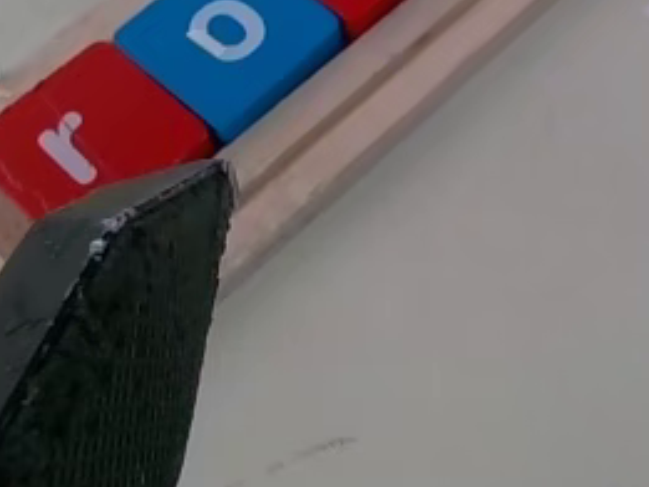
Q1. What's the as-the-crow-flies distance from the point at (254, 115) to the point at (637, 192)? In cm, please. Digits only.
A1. 6.8

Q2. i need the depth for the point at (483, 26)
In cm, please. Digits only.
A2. 18.4

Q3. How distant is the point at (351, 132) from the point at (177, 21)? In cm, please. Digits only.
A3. 3.8

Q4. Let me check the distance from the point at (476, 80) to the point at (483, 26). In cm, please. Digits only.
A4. 1.2

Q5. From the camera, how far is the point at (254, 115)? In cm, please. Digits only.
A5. 17.4

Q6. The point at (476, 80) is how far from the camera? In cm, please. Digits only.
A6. 18.2

